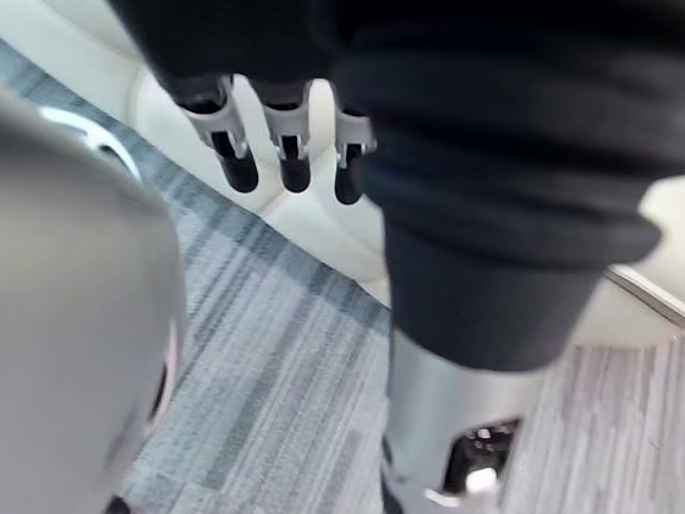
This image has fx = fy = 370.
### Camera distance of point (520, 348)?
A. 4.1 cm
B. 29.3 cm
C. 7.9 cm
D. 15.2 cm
A

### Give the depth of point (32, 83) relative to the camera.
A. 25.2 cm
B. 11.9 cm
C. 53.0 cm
C

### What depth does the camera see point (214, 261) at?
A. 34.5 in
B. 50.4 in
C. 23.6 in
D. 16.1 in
C

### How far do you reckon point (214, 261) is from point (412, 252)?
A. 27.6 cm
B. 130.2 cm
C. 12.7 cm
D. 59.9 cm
D

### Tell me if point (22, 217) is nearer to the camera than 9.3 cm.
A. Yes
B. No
B

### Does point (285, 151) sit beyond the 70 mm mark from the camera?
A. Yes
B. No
A

